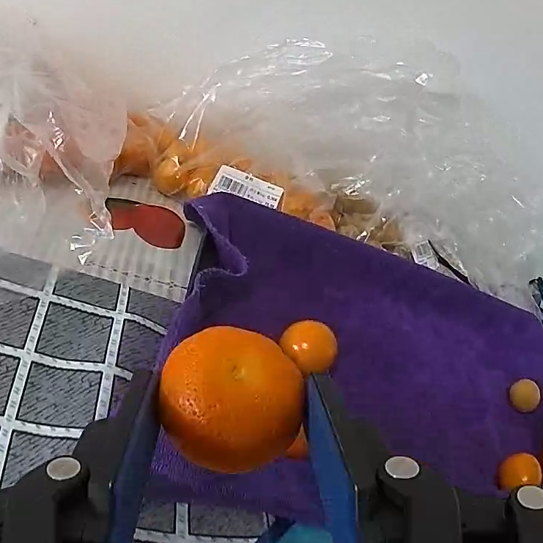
Operator: Width across the orange located at (231, 392), please. Measure in centimetres. Answer in a sentence.
Robot: I'd estimate 3.6 centimeters.
Operator: Tell me how far into the scene the orange located at (231, 392) sits, measured from the camera. Measure in centimetres. Answer in a sentence.
Robot: The orange located at (231, 392) sits about 10.3 centimeters away.
Operator: How far is the purple towel located at (431, 352) from the orange located at (231, 392), in centimetres? Answer in a sentence.
Robot: I get 26.6 centimeters.
